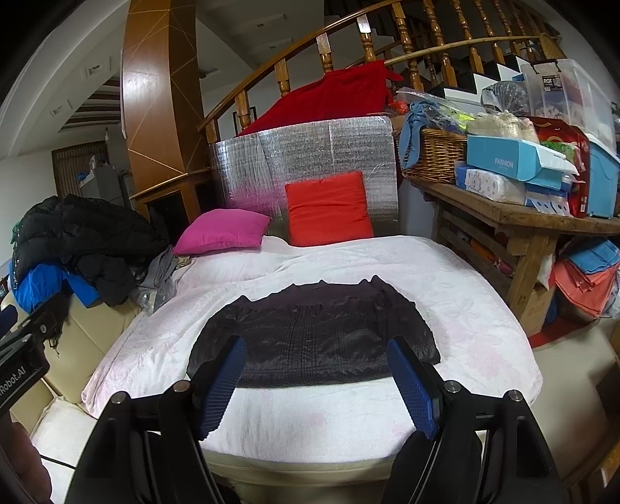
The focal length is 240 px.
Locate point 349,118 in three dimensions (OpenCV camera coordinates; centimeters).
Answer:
(18.0, -78.2, 101.9)

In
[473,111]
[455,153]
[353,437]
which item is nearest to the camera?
[353,437]

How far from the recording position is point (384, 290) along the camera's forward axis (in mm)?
574

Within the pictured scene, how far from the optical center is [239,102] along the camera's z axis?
1044 mm

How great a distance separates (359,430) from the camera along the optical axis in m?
0.338

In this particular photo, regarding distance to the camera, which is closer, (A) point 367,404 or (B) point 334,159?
(A) point 367,404

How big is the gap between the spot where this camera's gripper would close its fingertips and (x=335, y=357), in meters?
0.300

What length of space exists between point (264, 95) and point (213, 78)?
1.065 meters

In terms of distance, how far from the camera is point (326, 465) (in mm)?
310

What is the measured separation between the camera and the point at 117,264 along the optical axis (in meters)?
0.656

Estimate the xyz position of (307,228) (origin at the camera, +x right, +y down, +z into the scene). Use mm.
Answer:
(-32, -209, 1113)

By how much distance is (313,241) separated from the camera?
1.085 metres

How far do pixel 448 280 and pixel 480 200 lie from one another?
265 mm

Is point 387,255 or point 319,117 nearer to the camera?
point 387,255

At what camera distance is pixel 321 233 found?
1.090m

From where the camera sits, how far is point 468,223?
94.9 centimetres

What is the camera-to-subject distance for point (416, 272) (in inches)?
28.38

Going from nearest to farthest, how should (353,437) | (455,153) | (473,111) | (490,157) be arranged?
(353,437) < (490,157) < (455,153) < (473,111)

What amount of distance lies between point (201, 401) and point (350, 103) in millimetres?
1322

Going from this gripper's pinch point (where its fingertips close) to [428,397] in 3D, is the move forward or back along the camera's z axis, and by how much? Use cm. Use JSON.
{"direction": "back", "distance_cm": 6.0}

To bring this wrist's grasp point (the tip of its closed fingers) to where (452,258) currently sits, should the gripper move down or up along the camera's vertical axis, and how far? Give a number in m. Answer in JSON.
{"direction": "up", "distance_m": 0.088}

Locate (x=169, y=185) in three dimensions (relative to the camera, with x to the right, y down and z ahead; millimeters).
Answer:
(-748, -451, 1015)

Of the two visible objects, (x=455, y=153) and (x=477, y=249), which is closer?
(x=455, y=153)

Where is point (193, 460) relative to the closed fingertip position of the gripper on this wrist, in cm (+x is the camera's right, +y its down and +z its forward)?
(-3.5, 1.6, -8.4)

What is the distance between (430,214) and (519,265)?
767mm

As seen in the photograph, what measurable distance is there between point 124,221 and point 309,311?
2.787ft

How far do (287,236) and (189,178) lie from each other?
60.6 cm
